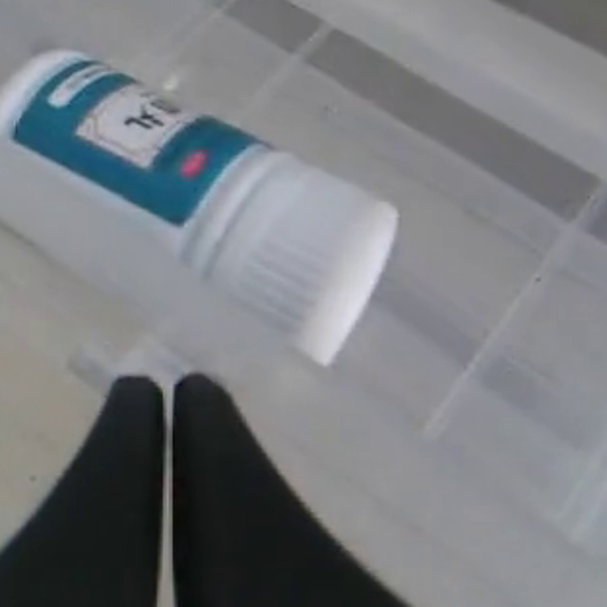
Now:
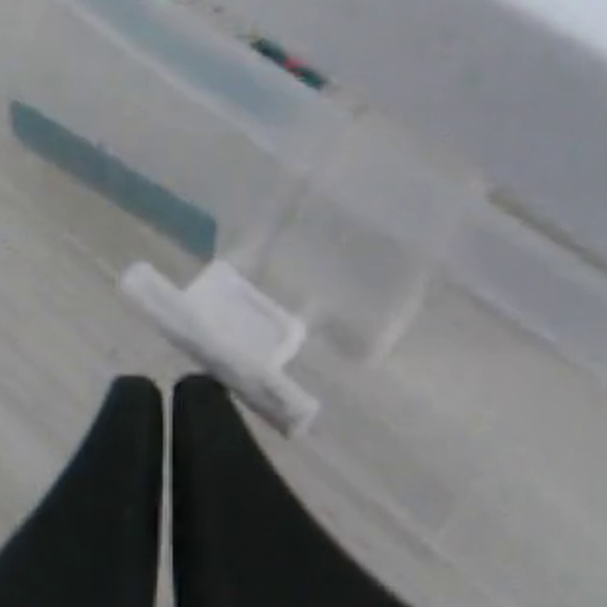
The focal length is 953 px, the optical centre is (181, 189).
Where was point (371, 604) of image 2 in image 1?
on the gripper
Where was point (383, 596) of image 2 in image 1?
on the gripper
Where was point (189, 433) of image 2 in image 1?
on the gripper
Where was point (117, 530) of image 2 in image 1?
on the gripper
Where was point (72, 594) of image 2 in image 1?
on the gripper
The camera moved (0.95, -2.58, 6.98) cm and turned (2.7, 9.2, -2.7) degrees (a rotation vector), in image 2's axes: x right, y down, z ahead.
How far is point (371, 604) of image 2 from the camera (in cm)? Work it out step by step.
Match in image 1: it moves with the camera, so can't triangulate
Depth ~ 7.0 cm
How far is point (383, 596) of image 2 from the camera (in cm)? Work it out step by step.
Match in image 1: it moves with the camera, so can't triangulate
Depth ~ 7.2 cm
